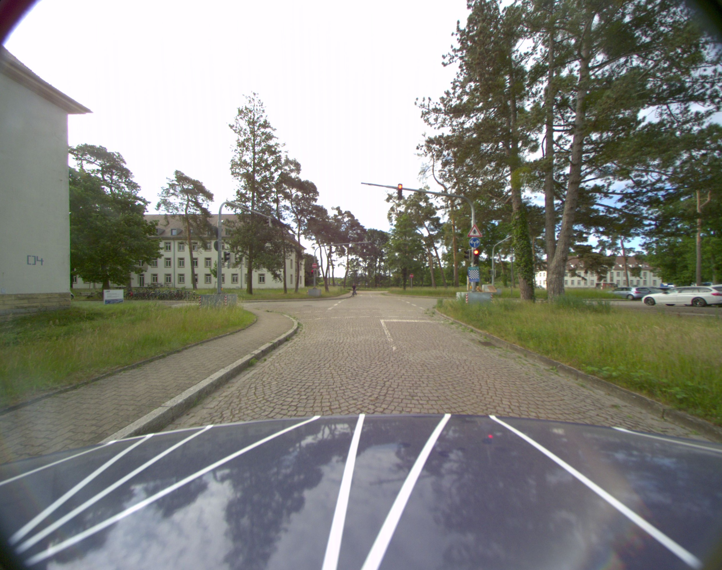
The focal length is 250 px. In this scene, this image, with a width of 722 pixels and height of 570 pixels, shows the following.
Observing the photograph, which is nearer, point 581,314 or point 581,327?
point 581,327

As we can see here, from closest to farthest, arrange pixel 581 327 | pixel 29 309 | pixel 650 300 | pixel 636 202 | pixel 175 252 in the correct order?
pixel 581 327, pixel 29 309, pixel 636 202, pixel 650 300, pixel 175 252

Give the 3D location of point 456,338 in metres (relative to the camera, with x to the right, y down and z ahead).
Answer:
(3.00, 1.63, 8.09)

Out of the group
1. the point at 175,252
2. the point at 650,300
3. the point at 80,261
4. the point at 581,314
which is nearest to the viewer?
the point at 581,314

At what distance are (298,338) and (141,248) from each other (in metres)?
28.0

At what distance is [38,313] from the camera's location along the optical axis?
13238 millimetres

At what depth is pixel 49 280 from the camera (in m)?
13.8

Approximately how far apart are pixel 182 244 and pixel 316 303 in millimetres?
49018

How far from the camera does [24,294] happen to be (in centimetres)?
1284

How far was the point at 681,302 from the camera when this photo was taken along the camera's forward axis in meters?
17.8

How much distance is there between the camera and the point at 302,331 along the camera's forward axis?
9659 millimetres

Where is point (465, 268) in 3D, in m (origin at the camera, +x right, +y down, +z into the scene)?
(15.21, -2.93, 37.55)

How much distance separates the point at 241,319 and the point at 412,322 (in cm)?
705

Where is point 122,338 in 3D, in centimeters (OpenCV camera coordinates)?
(-611, 130, 646)

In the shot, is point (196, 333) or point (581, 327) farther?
point (581, 327)

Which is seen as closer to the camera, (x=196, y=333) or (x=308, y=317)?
(x=196, y=333)

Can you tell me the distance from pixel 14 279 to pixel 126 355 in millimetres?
14736

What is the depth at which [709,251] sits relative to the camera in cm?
5281

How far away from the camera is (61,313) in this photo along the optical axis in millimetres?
13440

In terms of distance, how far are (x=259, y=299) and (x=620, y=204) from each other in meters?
29.0

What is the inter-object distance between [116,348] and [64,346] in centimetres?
128

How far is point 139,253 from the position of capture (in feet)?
89.3

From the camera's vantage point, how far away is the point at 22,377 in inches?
149
